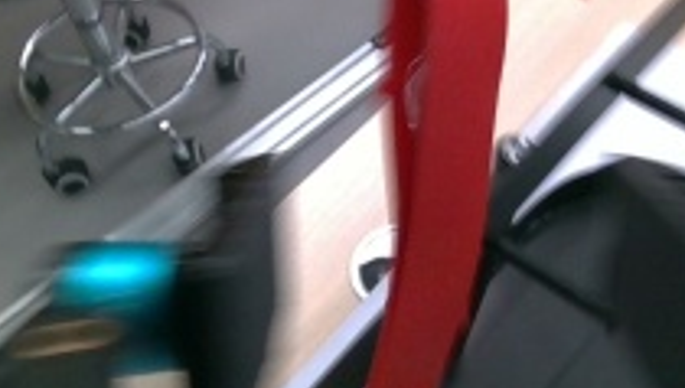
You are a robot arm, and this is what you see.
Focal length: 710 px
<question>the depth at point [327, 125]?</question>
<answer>About 1.21 meters from the camera.</answer>
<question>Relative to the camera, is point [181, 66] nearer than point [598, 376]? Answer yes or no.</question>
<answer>no</answer>
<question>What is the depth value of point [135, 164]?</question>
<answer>I'd say 1.22 meters.</answer>
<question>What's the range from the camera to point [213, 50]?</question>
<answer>Looks like 1.29 meters.</answer>
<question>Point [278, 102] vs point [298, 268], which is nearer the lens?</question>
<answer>Point [298, 268].</answer>
